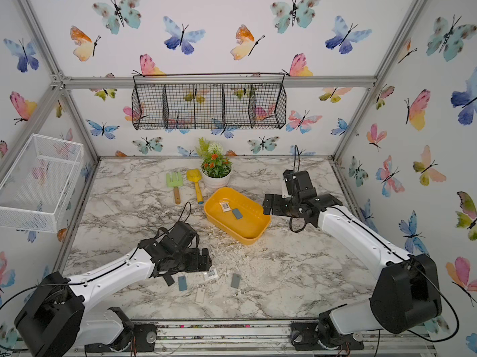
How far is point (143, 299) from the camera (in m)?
0.831
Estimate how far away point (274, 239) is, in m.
0.966
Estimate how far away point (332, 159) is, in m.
1.259
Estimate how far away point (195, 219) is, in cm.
102.8
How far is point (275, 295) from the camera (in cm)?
83.9
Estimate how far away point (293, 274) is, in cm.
88.1
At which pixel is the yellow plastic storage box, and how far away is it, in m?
(255, 219), 1.002 m
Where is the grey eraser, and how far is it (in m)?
(235, 283), 0.861 m
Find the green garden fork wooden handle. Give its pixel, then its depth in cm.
(175, 181), 114.6 cm
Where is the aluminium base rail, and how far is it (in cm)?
(177, 338), 76.6 cm
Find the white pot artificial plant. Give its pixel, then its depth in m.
(216, 175), 1.014 m
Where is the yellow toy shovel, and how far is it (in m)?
(195, 175), 1.135 m
